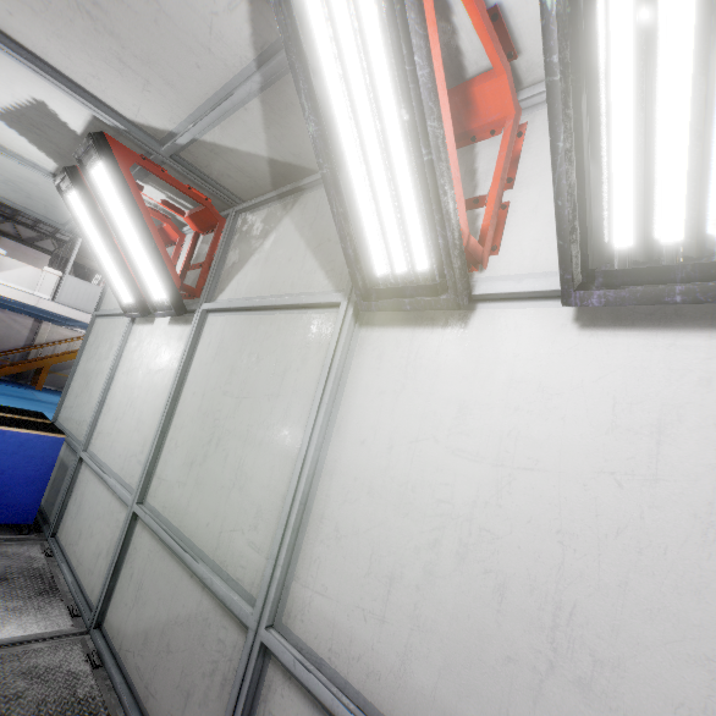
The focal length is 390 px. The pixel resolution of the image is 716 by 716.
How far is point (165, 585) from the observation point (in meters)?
2.75

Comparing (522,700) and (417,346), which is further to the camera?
(417,346)

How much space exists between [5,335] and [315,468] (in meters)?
29.6

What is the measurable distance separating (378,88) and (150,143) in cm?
261

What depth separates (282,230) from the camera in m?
3.23

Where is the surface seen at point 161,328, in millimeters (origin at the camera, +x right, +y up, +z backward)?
(-2188, 326, -4345)

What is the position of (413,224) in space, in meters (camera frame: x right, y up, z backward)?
(0.24, 0.57, -1.69)

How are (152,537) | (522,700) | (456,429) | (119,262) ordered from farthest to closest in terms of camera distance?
(119,262) → (152,537) → (456,429) → (522,700)

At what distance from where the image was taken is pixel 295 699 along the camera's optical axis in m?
1.78

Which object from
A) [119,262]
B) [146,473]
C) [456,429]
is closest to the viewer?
[456,429]

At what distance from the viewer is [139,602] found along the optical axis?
9.51 feet

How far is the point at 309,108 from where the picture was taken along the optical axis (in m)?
1.74

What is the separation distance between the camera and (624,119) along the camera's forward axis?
43.8 inches

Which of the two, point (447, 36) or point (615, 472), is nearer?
point (615, 472)

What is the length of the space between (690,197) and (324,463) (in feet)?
5.98

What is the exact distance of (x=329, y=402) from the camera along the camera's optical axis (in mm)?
2191

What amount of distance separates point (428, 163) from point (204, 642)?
112 inches

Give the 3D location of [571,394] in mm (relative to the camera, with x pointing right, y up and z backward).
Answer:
(781, -135, -1439)

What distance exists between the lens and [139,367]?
442 cm

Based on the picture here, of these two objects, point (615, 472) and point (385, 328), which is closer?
point (615, 472)

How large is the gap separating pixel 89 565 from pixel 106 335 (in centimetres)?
327

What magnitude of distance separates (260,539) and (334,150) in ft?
6.90

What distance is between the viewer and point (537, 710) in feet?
3.96
